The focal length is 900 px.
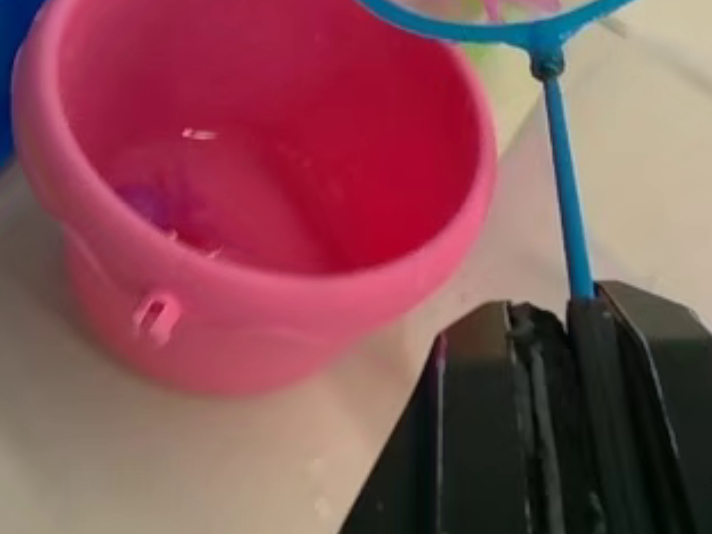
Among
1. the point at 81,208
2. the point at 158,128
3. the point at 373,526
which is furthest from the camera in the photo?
the point at 158,128

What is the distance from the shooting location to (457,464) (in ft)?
0.206

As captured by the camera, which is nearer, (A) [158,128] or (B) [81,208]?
(B) [81,208]

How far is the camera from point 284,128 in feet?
0.916

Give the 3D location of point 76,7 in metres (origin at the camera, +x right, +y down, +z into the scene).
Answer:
(-0.061, -0.057, 0.207)

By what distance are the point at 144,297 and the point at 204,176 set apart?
89 millimetres

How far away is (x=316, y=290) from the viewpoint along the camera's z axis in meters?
0.193

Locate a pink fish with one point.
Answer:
[158, 206]

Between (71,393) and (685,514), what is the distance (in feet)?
0.721

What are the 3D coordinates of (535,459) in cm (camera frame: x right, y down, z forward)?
(1.3, 1.4, 6.4)

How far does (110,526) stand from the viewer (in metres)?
0.241

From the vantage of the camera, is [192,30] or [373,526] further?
[192,30]

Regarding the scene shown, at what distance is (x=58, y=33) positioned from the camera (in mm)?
202

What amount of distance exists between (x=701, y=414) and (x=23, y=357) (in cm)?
22.3

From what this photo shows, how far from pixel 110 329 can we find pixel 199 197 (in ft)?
0.158

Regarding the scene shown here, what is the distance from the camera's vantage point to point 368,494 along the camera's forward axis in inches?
2.60

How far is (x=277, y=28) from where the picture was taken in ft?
0.818

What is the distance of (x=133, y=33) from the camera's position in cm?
23.7
